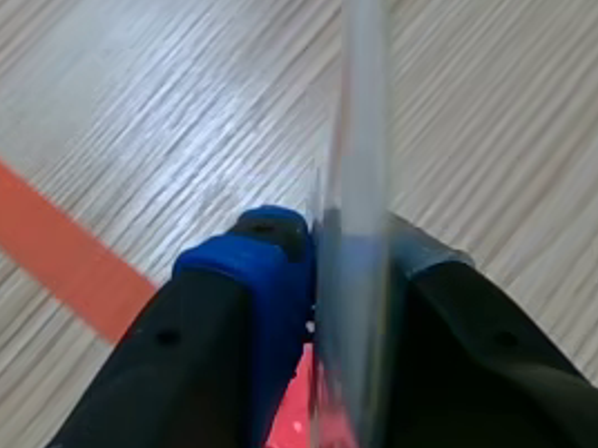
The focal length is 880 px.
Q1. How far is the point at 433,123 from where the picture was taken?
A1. The point at 433,123 sits about 10.1 inches away.

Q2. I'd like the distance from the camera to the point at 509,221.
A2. 9.5 inches or so.

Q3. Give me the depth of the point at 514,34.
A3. Around 10.5 inches.

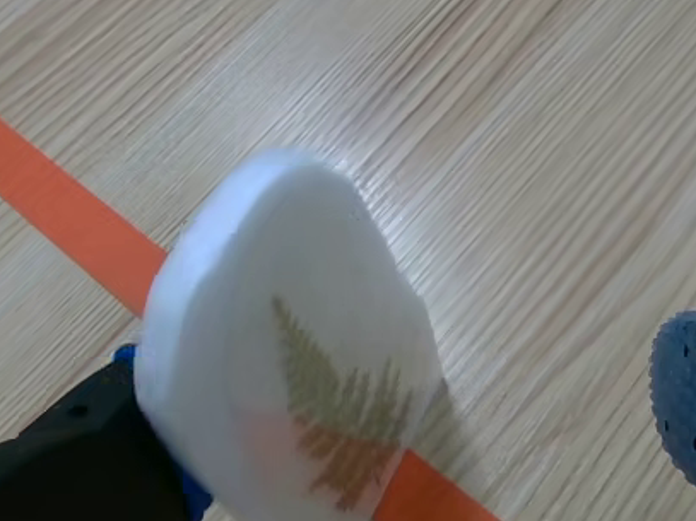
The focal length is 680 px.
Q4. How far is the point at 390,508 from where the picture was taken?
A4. The point at 390,508 sits about 6.7 inches away.

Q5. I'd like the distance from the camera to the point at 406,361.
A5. 5.9 inches or so.

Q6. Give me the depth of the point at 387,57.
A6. Around 9.4 inches.

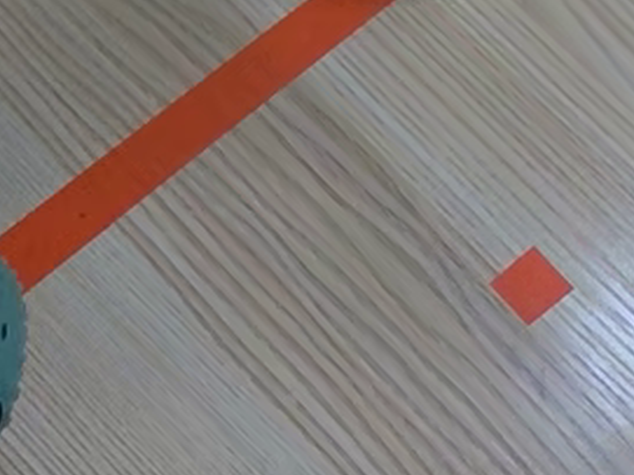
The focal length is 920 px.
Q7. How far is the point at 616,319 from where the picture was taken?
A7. The point at 616,319 sits about 11.4 inches away.

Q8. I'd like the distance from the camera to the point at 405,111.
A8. 12.3 inches or so.

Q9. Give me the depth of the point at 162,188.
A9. Around 12.2 inches.

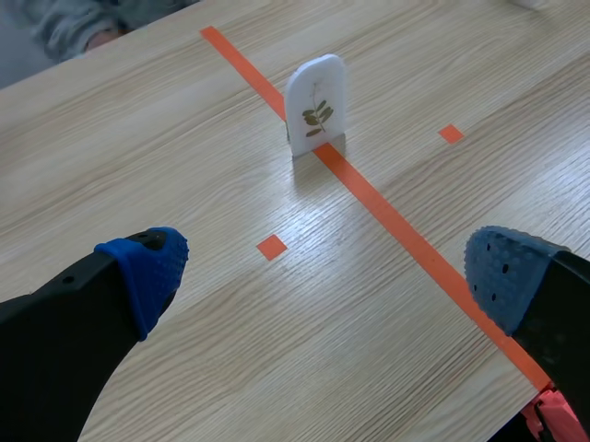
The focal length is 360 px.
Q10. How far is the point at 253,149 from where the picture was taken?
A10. The point at 253,149 sits about 15.0 inches away.

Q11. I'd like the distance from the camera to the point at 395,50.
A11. 17.2 inches or so.

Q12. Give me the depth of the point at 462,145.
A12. Around 14.3 inches.

